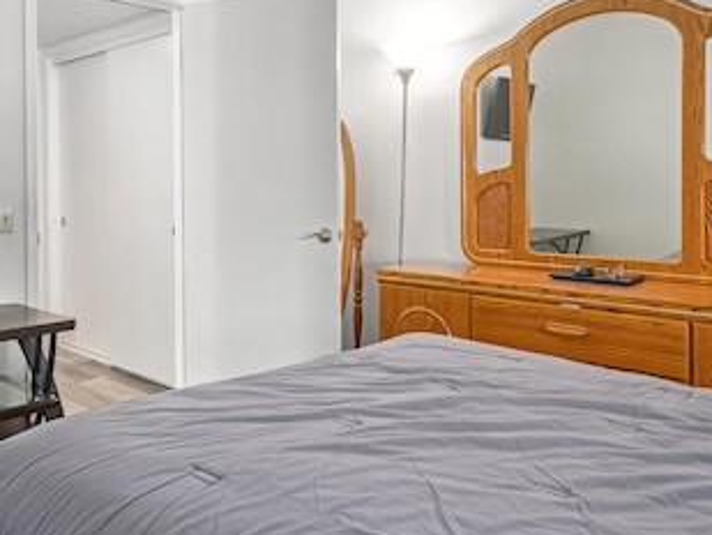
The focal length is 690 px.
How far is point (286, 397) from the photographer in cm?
167

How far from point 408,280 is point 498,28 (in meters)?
1.33

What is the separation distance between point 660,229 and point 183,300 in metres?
2.28

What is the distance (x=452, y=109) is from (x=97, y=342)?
2.87 metres

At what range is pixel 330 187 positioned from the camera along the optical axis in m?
3.27

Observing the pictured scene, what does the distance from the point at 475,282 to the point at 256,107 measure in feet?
4.39

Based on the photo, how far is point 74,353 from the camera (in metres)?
4.87

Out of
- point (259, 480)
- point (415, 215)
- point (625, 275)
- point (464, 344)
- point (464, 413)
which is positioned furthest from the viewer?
point (415, 215)

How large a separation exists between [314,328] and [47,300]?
2778mm

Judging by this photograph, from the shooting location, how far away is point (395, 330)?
3.41m

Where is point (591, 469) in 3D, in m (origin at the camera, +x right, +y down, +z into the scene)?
(0.39, 0.34, 1.35)

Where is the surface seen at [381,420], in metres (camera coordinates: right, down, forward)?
(0.04, 0.32, 1.55)

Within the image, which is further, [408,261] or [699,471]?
[408,261]

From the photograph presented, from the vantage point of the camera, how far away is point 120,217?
4413mm

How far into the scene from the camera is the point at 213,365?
12.1ft

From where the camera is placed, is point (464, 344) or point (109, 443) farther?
point (464, 344)

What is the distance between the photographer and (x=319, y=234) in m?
3.31

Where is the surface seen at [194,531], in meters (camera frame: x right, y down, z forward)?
(-0.25, 0.39, 1.06)

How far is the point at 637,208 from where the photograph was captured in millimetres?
3258

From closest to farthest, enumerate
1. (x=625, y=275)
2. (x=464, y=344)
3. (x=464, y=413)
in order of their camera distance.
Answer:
1. (x=464, y=413)
2. (x=464, y=344)
3. (x=625, y=275)

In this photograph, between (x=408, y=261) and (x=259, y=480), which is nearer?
(x=259, y=480)

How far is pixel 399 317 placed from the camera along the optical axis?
11.2 feet

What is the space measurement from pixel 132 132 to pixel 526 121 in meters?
2.36
